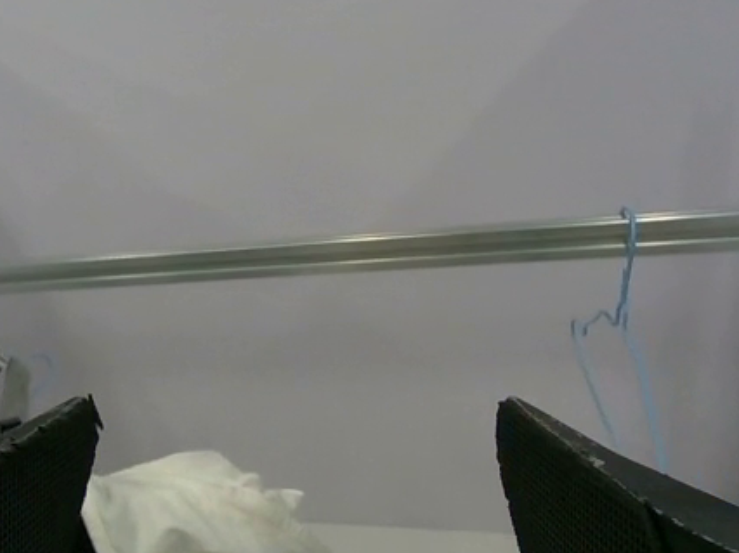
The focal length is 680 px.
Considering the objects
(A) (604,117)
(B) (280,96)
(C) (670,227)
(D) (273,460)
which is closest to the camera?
(C) (670,227)

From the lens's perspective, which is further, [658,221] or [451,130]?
[451,130]

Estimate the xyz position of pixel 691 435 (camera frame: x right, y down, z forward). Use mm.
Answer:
(421, 211, 917)

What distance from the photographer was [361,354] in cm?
96.3

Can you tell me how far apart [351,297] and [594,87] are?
39.6 cm

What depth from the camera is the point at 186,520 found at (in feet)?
1.303

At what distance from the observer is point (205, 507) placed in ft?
1.346

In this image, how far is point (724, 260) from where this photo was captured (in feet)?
2.803

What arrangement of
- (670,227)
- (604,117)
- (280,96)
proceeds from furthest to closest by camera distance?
(280,96) → (604,117) → (670,227)

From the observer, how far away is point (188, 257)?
62.9 centimetres

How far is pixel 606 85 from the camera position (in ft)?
2.703

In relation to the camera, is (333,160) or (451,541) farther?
(451,541)

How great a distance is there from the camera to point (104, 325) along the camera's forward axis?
1022mm

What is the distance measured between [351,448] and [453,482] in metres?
0.157

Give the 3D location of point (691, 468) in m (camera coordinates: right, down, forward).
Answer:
(0.428, 0.258, 0.929)

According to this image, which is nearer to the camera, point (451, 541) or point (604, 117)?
point (604, 117)

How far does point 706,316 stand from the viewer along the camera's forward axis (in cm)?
87.4

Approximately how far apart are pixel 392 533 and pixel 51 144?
2.506 feet

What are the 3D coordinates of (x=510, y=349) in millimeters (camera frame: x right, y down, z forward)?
(188, 99, 926)

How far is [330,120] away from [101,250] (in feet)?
1.312

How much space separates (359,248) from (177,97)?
0.452 meters

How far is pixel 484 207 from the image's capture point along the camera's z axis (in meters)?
0.883

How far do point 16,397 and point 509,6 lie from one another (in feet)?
2.507
